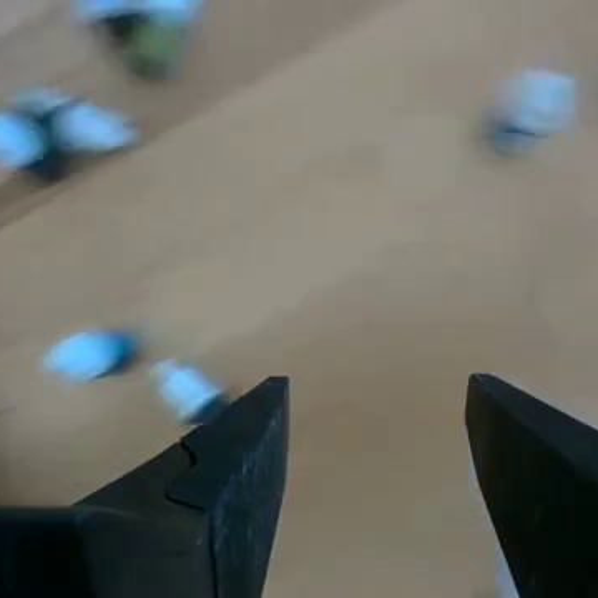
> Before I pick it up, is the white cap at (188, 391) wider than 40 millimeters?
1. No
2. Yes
1
